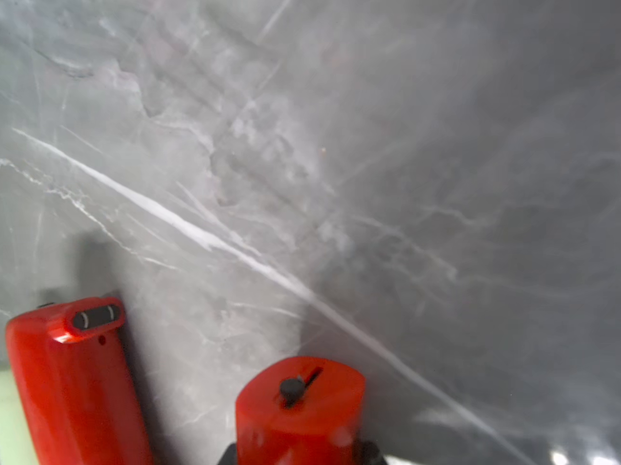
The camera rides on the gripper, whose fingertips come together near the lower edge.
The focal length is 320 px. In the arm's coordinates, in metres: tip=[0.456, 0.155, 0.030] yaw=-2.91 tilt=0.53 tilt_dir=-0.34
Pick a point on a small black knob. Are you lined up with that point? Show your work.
Small black knob: at (291, 387)
Where the gripper would land: (295, 460)
Gap right in the picture ≈ 0.004 m
Gap up in the picture ≈ 0.028 m
Picture right, in the arm's axes = (cos(yaw), sin(yaw)) = (cos(-2.91), sin(-2.91)) = (-0.973, -0.230)
Picture up, in the arm's axes = (-sin(yaw), cos(yaw)) = (0.230, -0.973)
Move = gap right × picture right + gap up × picture up = 0.004 × (-0.973, -0.230) + 0.028 × (0.230, -0.973) = (0.003, -0.028) m
New position = tip + move = (0.456, 0.155) + (0.003, -0.028) = (0.459, 0.127) m
Distance to move = √(0.003² + (-0.028)²) = 0.028 m
Lined up (within 0.02 m)? 0.028 ≥ 0.02, so no
